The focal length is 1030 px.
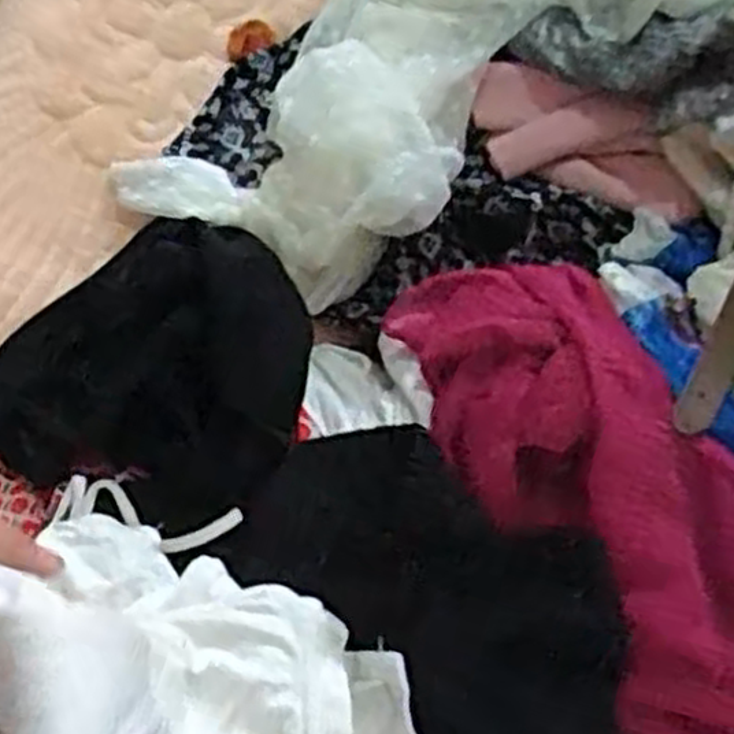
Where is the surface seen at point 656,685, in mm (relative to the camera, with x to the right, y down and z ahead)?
(136, 154, 518)

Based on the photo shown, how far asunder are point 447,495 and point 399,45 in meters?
0.288

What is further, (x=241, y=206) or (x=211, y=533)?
(x=241, y=206)

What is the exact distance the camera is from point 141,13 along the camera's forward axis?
69.9cm

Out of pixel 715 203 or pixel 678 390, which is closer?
pixel 678 390

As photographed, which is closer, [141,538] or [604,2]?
[141,538]

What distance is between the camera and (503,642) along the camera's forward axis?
0.538 meters

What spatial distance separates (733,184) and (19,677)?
0.462 metres

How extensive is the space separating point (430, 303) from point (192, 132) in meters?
0.201

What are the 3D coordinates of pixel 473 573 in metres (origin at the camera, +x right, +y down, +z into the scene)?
(0.054, 0.109, 0.552)

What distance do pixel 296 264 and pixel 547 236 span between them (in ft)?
0.484

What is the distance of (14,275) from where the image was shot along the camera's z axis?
2.070ft

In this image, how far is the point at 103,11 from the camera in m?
0.695

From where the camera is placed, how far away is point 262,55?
697mm

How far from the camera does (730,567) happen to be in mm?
533

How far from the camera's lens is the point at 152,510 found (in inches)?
23.33

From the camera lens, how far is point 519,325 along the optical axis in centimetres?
57.3

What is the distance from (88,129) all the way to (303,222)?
0.551 ft

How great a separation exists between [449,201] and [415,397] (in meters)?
0.119

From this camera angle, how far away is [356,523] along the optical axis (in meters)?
0.570

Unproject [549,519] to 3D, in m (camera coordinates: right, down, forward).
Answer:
(0.092, 0.079, 0.550)
